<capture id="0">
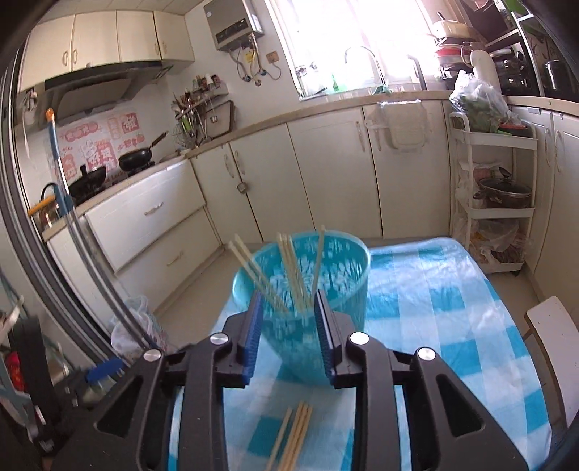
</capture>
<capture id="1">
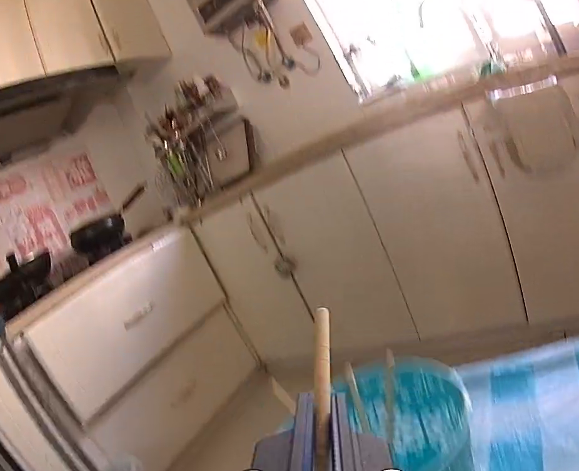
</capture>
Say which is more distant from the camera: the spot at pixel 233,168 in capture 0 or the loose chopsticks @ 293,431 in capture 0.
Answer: The spot at pixel 233,168 in capture 0.
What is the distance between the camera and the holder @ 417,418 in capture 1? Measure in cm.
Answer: Roughly 25 centimetres.
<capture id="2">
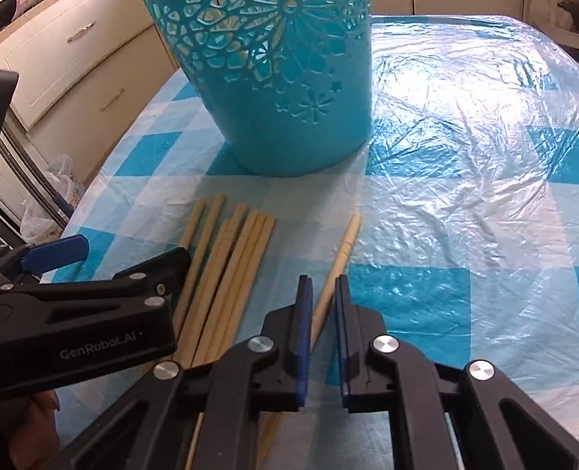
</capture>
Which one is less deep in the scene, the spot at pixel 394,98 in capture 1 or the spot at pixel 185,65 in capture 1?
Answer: The spot at pixel 394,98 in capture 1.
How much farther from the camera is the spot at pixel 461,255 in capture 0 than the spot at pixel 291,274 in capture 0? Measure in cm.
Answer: Roughly 9 centimetres.
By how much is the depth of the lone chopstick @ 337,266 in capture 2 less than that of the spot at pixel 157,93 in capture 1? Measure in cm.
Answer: 185 centimetres.
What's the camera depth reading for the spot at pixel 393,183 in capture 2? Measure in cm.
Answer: Roughly 16 centimetres.
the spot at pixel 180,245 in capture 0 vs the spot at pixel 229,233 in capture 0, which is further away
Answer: The spot at pixel 229,233 in capture 0.
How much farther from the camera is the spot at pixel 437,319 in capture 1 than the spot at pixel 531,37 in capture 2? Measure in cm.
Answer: 91 centimetres.
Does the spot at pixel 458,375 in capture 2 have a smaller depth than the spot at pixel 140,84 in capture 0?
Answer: Yes.
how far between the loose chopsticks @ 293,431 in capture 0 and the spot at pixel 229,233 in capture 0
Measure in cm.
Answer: Roughly 141 centimetres.
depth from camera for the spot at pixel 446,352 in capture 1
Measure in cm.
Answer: Roughly 114 centimetres.
